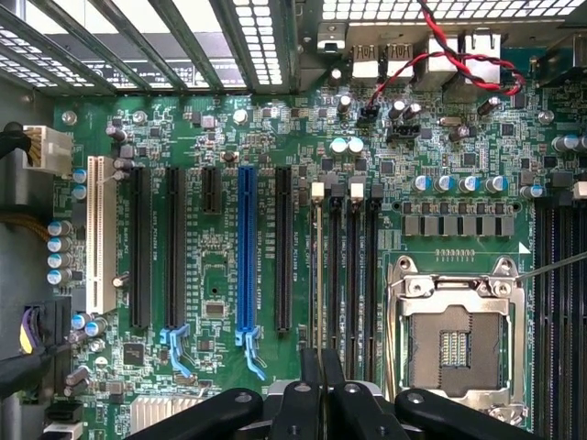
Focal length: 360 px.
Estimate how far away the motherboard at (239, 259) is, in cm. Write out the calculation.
Physical size ≈ 27.8 cm
Endpoints: (54, 264), (551, 253)
Apparent size = √((551 − 54)² + (264 − 253)²) = 497 px
Distance = focal length × physical size / apparent size = 360 × 27.8 / 497 = 20.1 cm
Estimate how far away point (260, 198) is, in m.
0.206
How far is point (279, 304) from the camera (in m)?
0.199
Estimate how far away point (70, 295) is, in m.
0.209
